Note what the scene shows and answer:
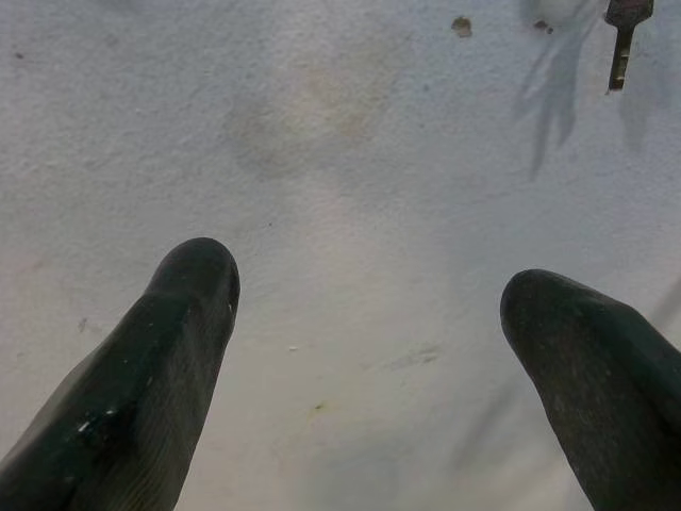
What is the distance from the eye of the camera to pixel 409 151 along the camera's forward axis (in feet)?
0.62

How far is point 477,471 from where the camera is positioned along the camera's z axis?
0.37 m

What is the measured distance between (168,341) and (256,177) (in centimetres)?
12.8

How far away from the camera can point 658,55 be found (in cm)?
18.0

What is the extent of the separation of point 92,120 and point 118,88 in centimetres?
1.6

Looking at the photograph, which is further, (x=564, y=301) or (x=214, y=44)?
(x=214, y=44)

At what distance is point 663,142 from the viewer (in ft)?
0.69

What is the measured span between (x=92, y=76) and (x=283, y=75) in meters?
0.07

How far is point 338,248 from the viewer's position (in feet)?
0.70

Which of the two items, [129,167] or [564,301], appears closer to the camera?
[564,301]

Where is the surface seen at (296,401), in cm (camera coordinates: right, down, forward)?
(-3.0, 9.2, 27.4)

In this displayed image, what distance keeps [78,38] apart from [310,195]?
0.10 metres

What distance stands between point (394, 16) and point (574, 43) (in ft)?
0.25

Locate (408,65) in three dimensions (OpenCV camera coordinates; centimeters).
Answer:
(2.5, -7.5, 16.9)

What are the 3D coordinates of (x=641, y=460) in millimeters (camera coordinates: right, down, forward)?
(42, 29, 61)

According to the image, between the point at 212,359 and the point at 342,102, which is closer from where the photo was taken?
the point at 212,359

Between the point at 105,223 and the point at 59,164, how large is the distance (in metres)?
0.03

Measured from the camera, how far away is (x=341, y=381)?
0.886 feet

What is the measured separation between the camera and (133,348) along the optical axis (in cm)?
6.2

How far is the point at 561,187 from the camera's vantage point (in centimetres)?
21.4

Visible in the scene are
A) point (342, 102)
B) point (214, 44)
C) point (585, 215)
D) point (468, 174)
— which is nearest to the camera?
point (214, 44)

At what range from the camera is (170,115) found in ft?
0.53

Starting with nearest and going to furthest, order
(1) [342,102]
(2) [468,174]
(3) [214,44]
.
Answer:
(3) [214,44], (1) [342,102], (2) [468,174]
